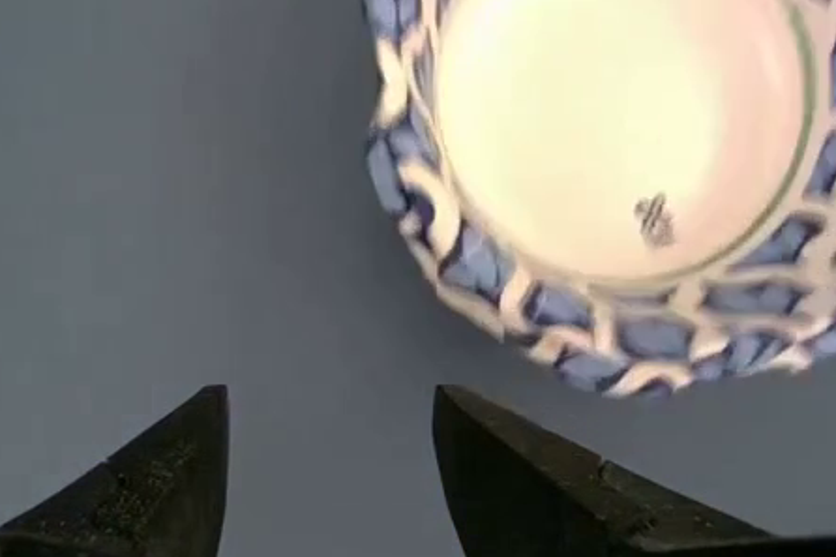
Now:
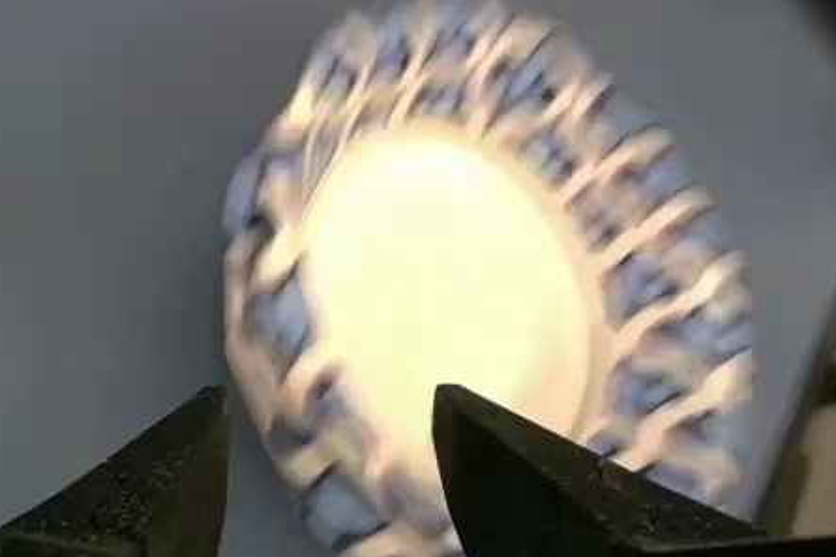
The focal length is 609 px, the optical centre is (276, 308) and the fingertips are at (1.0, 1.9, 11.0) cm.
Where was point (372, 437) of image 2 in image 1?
[589, 319]
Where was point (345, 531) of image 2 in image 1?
[600, 379]
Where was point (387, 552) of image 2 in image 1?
[645, 379]
